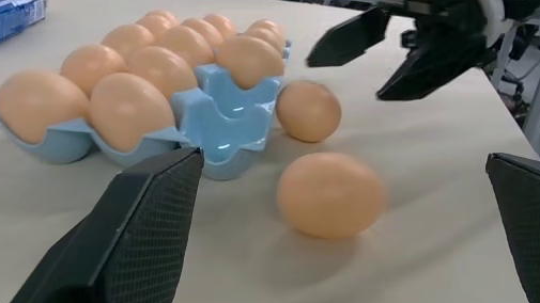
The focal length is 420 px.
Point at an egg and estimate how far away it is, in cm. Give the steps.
Location: (36, 98)
Opposite edges: (23, 72), (52, 124)
Apparent span = √((52 − 23)² + (124 − 72)²) = 60 px
Real span ≈ 3.2 cm
Depth = focal length × real span ÷ apparent span = 420 × 3.2 ÷ 60 = 22.4 cm
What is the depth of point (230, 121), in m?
0.253
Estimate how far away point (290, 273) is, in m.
0.175
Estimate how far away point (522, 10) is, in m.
0.298
